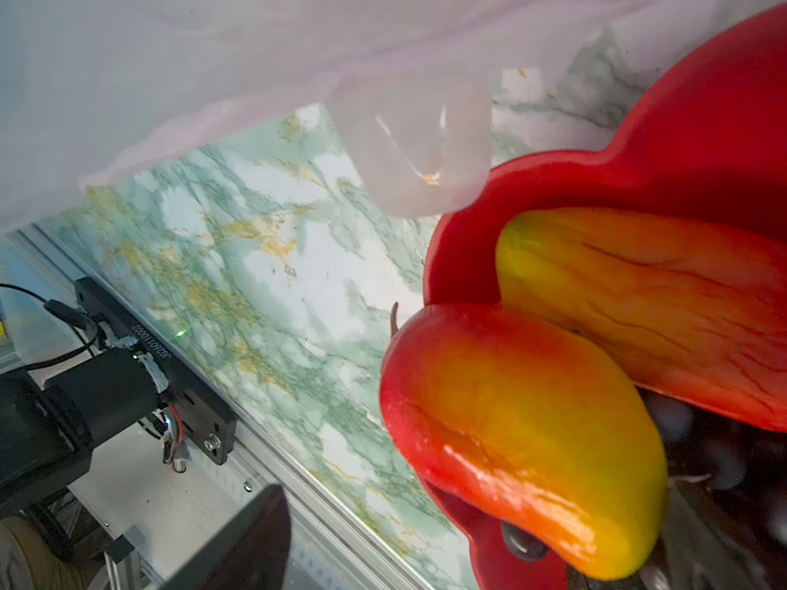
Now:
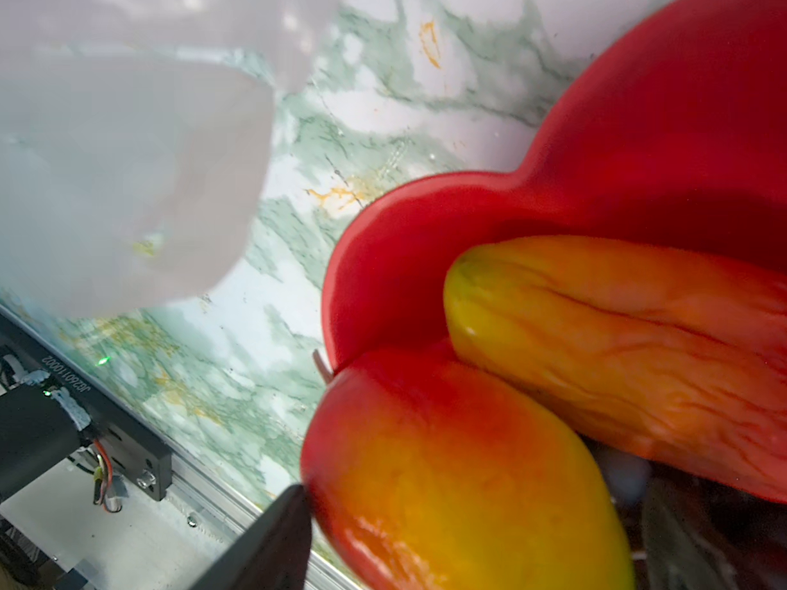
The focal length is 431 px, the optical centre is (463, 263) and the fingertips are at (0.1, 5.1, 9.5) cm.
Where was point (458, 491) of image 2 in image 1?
[530, 390]
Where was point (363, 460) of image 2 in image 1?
[447, 378]
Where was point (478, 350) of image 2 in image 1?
[529, 290]
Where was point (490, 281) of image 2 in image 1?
[539, 235]
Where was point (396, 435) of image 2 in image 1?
[471, 357]
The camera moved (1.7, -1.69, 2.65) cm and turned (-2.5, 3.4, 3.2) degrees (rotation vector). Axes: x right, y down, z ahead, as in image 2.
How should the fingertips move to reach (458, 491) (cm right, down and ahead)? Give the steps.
Match in image 1: (530, 390)
Lens distortion: small
Corrected for the turn = (530, 390) rotated by (2.5, -3.4, -3.2) degrees = (510, 366)
Parallax in y = 366 - 491 = -125 px
Pixels from centre = 366 - 263 = 103 px
Depth = (focal length × move down - pixels from centre × move ahead) / parallax = (431 × (-1.69) - 103 × 2.65) / (-125) = (-728.39 - 272.95) / (-125) = -1001.34 / (-125) = 8.0 cm
Right of the camera ≈ -0.1 cm
Down from the camera ≈ 4.0 cm
Offset = (right, down, depth) - fingertips = (-0.1, 4.0, 8.0) - (0.1, 5.1, 9.5) = (-0.2, -1.1, -1.5) cm
Between the fingers? maybe
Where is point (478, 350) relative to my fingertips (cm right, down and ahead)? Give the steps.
Match in image 1: (529, 290)
Lens distortion: small
Corrected for the turn = (529, 290) rotated by (2.5, -3.4, -3.2) degrees = (504, 268)
Parallax in y = 268 - 350 = -82 px
Pixels from centre = 268 - 263 = 5 px
Depth = (focal length × move down - pixels from centre × move ahead) / parallax = (431 × (-1.69) - 5 × 2.65) / (-82) = (-728.39 - 13.25) / (-82) = -741.64 / (-82) = 9.0 cm
Right of the camera = (x - centre x) × depth / focal length = (478 - 463) × 9.0 / 431 = 0.3 cm
Down from the camera = (y - centre y) × depth / focal length = (350 - 263) × 9.0 / 431 = 1.8 cm
Offset = (right, down, depth) - fingertips = (0.3, 1.8, 9.0) - (0.1, 5.1, 9.5) = (0.2, -3.3, -0.5) cm
Between the fingers? no
